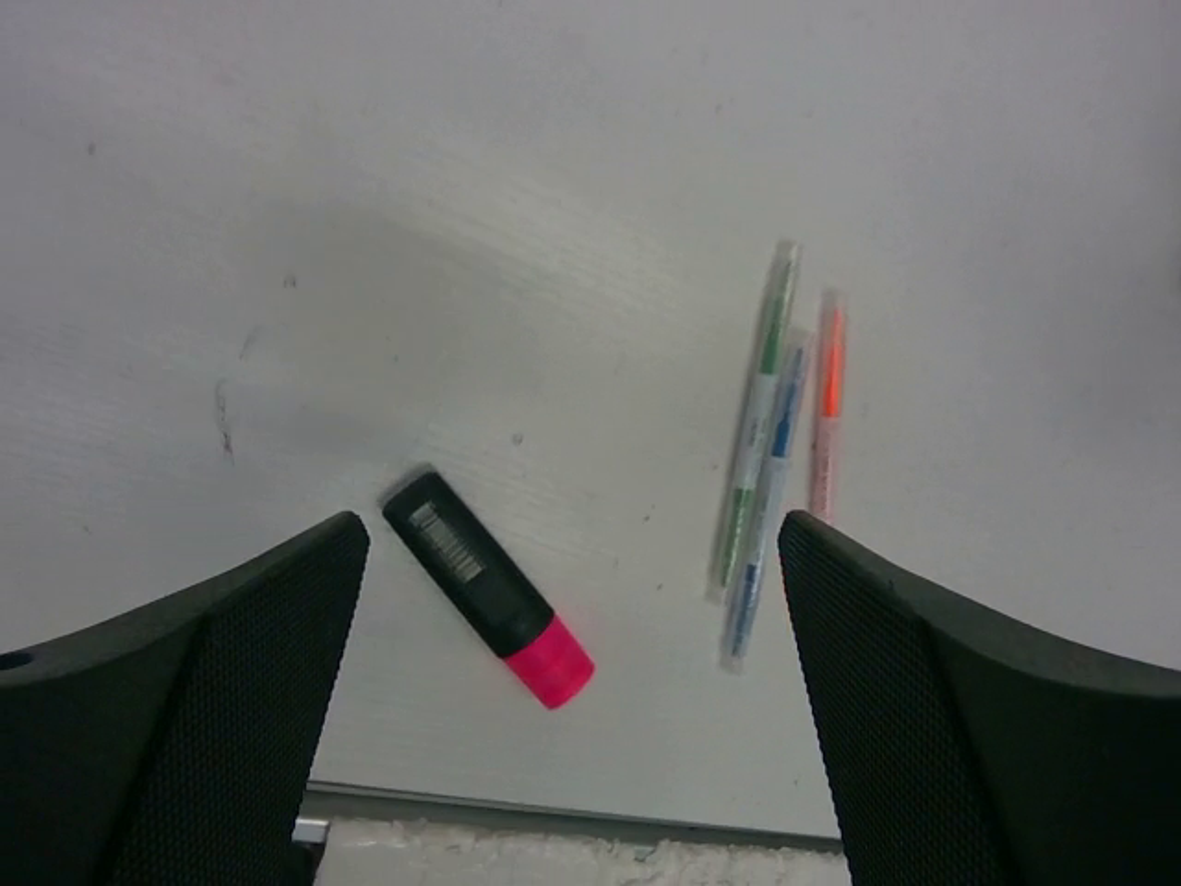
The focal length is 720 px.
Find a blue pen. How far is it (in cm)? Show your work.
Location: (744, 598)
Edges: (728, 668), (804, 333)
Size in pixels = √((804 − 728)² + (668 − 333)²) = 344 px
Real size ≈ 15.0 cm
Depth = focal length × real size ÷ size in pixels = 720 × 15.0 ÷ 344 = 31.4 cm
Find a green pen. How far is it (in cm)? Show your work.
Location: (785, 266)
Edges: (725, 592), (789, 242)
Size in pixels = √((789 − 725)² + (592 − 242)²) = 356 px
Real size ≈ 14.8 cm
Depth = focal length × real size ÷ size in pixels = 720 × 14.8 ÷ 356 = 29.9 cm
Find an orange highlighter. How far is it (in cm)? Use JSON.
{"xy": [835, 314], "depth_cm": 30.1}
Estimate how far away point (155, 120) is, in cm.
20.0
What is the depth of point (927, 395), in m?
0.331
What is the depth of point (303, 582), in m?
0.124
